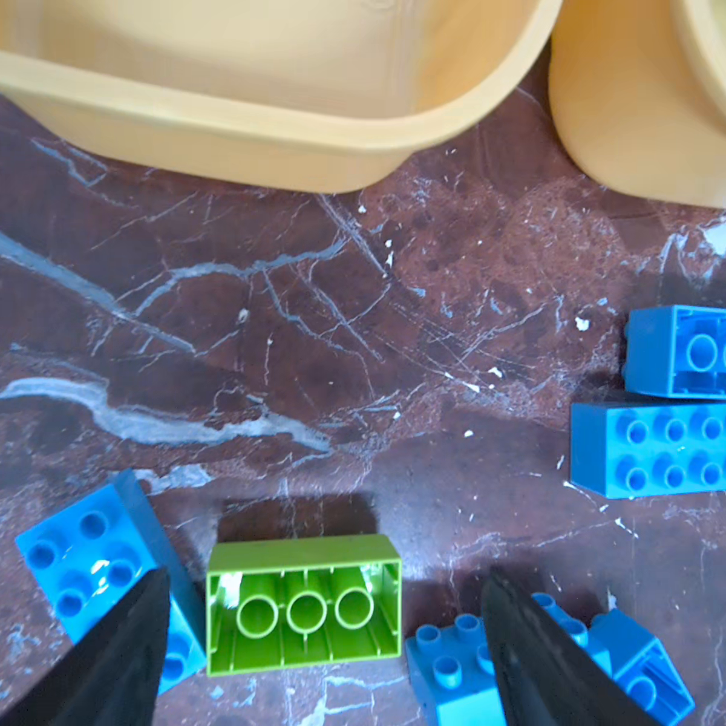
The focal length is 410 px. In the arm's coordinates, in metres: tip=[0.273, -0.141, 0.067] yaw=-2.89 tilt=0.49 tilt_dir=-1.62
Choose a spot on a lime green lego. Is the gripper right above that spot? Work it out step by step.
Lime green lego: pixel (300, 598)
Where the gripper would land: (296, 505)
Offset right in the image ≈ -0.001 m
Offset up in the image ≈ -0.024 m
Image right, in the arm's axes = (cos(yaw), sin(yaw)) = (cos(-2.89), sin(-2.89)) = (-0.969, -0.249)
Image up, in the arm's axes = (-sin(yaw), cos(yaw)) = (0.249, -0.969)
Move = offset right × image right + offset up × image up = -0.001 × (-0.969, -0.249) + (-0.024) × (0.249, -0.969) = (-0.005, 0.024) m
Target = tip + move = (0.273, -0.141) + (-0.005, 0.024) = (0.268, -0.117) m
Distance to move = √((-0.005)² + 0.024²) = 0.025 m
Lined up (within 0.02 m)? 0.025 ≥ 0.02, so no
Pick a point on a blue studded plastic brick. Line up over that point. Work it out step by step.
Blue studded plastic brick: pixel (696, 351)
Where the gripper would land: (296, 505)
Offset right in the image ≈ 0.152 m
Offset up in the image ≈ 0.053 m
Image right, in the arm's axes = (cos(yaw), sin(yaw)) = (cos(-2.89), sin(-2.89)) = (-0.969, -0.249)
Image up, in the arm's axes = (-sin(yaw), cos(yaw)) = (0.249, -0.969)
Move = offset right × image right + offset up × image up = 0.152 × (-0.969, -0.249) + 0.053 × (0.249, -0.969) = (-0.134, -0.089) m
Target = tip + move = (0.273, -0.141) + (-0.134, -0.089) = (0.139, -0.230) m
Distance to move = √((-0.134)² + (-0.089)²) = 0.161 m
Already lined up (within 0.02 m)? 0.161 ≥ 0.02, so no
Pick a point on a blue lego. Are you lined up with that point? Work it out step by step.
Blue lego: pixel (644, 449)
Where the gripper would land: (296, 505)
Offset right in the image ≈ 0.128 m
Offset up in the image ≈ 0.019 m
Image right, in the arm's axes = (cos(yaw), sin(yaw)) = (cos(-2.89), sin(-2.89)) = (-0.969, -0.249)
Image up, in the arm's axes = (-sin(yaw), cos(yaw)) = (0.249, -0.969)
Move = offset right × image right + offset up × image up = 0.128 × (-0.969, -0.249) + 0.019 × (0.249, -0.969) = (-0.119, -0.050) m
Target = tip + move = (0.273, -0.141) + (-0.119, -0.050) = (0.154, -0.191) m
Distance to move = √((-0.119)² + (-0.050)²) = 0.129 m
Lined up (within 0.02 m)? 0.129 ≥ 0.02, so no
